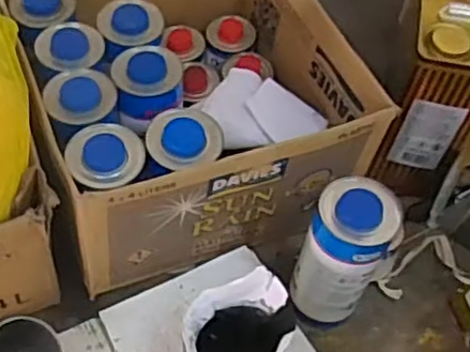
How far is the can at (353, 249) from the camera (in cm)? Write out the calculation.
Opposite edges: (374, 180), (322, 324)
True size ≈ 17.2 cm
Apparent size = √((374 − 322)² + (324 − 180)²) = 153 px
Focal length ≈ 690 px
Depth = focal length × true size ÷ apparent size = 690 × 17.2 ÷ 153 = 77.6 cm
